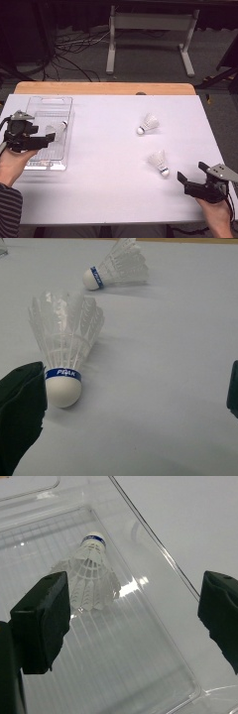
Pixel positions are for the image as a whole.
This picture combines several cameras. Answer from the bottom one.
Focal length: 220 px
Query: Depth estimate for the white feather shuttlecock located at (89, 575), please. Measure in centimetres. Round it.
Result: 22 centimetres or so.
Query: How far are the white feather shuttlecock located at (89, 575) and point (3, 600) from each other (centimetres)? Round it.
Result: approx 9 centimetres
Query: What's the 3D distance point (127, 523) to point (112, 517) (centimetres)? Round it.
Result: Approximately 2 centimetres.
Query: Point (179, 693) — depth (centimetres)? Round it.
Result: Close to 19 centimetres.
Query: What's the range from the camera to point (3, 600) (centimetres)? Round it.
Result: Roughly 21 centimetres from the viewpoint.
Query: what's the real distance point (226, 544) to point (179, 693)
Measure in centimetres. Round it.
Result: I'd say 19 centimetres.
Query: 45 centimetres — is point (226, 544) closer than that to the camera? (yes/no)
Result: yes
